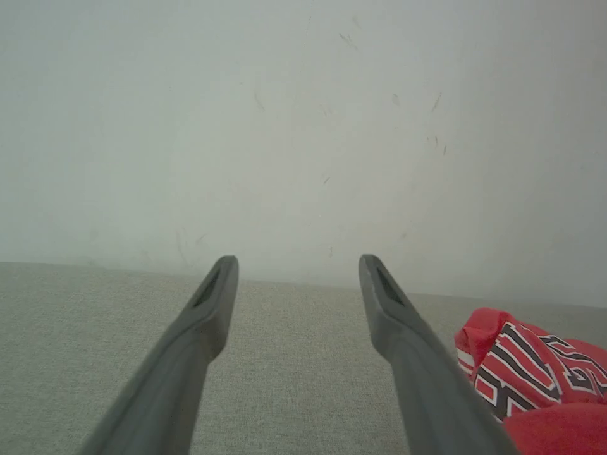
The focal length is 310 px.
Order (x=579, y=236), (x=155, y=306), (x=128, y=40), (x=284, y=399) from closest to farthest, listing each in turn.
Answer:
(x=284, y=399) → (x=155, y=306) → (x=128, y=40) → (x=579, y=236)

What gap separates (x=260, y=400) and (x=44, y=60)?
513 millimetres

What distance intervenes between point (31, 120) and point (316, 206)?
440mm

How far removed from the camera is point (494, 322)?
0.235 m

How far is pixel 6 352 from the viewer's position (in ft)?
0.814

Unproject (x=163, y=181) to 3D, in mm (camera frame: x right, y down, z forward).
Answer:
(-219, -71, 488)

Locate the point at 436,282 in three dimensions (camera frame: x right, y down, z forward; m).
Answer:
(0.252, 0.105, 0.590)

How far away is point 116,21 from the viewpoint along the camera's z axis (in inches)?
15.64

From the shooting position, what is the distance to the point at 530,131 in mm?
481

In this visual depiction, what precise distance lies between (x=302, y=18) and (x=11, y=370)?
480 millimetres

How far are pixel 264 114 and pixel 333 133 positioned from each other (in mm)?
106

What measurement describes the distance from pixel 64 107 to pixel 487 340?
57.9cm

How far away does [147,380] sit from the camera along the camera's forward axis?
0.062 metres

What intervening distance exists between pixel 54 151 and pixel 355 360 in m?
0.513

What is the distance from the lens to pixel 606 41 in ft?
1.409

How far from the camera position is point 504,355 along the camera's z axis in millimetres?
208

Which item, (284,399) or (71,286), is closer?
(284,399)

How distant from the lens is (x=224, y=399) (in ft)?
0.761

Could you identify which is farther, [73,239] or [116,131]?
[73,239]

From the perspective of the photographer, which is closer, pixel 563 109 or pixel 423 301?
pixel 423 301

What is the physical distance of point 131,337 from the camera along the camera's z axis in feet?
0.924

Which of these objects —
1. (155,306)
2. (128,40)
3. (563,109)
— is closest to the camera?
(155,306)

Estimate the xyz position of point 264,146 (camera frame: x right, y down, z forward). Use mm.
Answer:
(-60, -123, 473)
